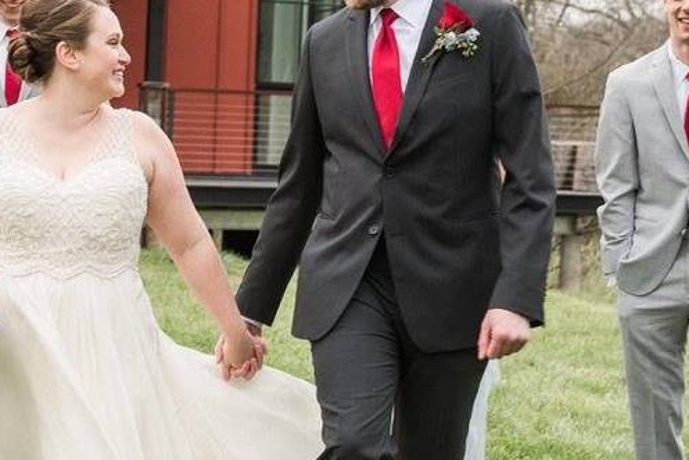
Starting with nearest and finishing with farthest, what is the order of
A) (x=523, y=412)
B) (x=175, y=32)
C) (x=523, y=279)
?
(x=523, y=279) < (x=523, y=412) < (x=175, y=32)

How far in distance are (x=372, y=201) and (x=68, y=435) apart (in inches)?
45.5

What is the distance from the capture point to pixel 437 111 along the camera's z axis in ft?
16.1

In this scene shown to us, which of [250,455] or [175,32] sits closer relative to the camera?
[250,455]

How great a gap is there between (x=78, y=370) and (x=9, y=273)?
16.2 inches

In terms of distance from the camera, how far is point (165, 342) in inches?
214

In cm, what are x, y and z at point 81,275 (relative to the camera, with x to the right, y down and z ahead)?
(-83, 14, 513)

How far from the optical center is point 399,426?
16.7 feet

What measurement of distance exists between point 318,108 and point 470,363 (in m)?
0.94

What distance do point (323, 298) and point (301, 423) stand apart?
0.86 metres

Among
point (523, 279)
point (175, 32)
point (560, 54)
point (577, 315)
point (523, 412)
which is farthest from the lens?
point (560, 54)

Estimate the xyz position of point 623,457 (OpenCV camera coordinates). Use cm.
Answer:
(160, 131, 937)

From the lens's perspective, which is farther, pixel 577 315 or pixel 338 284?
pixel 577 315

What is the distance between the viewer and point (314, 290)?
16.5 feet

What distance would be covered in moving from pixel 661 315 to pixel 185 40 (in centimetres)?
1535

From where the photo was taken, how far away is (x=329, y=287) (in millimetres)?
5003

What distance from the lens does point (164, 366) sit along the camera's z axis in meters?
5.29

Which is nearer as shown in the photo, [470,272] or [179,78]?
[470,272]

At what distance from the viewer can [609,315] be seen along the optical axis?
647 inches

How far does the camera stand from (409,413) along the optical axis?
506 centimetres

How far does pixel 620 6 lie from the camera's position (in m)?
37.8

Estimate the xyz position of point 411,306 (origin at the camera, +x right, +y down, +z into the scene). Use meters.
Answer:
(0.20, 0.23, 4.93)

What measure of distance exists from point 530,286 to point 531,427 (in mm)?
5553
